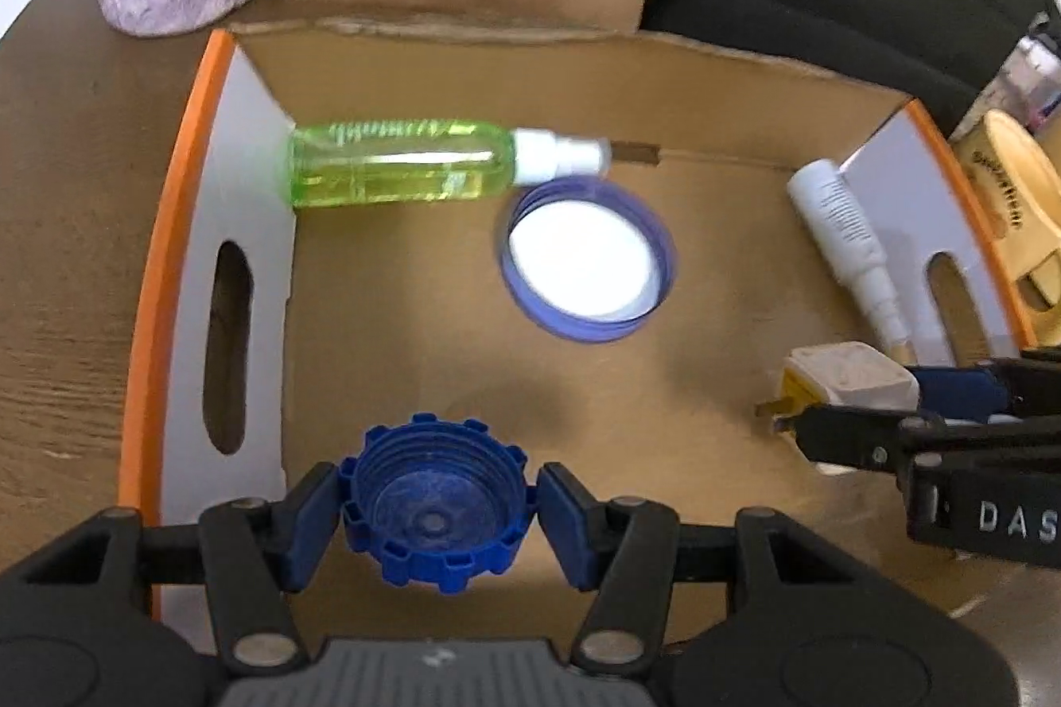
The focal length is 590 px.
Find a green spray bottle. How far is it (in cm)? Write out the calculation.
Pixel: (402, 165)
Endpoints: (447, 120), (451, 199)
Span in pixels = √((451 − 447)² + (199 − 120)²) = 79 px
True span ≈ 3.2 cm
Distance from the camera = focal length × true span ÷ span in pixels = 590 × 3.2 ÷ 79 = 23.9 cm
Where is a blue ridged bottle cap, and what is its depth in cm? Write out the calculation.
Pixel: (434, 517)
Endpoints: (345, 491), (532, 516)
Span in pixels = √((532 − 345)² + (516 − 491)²) = 189 px
True span ≈ 4.7 cm
Distance from the camera = focal length × true span ÷ span in pixels = 590 × 4.7 ÷ 189 = 14.7 cm
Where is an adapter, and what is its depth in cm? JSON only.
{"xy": [844, 386], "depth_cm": 16.3}
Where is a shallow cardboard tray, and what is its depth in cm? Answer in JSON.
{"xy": [172, 246], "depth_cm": 14.7}
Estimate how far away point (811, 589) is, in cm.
6.3
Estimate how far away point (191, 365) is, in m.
0.149
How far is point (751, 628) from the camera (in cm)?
5.8
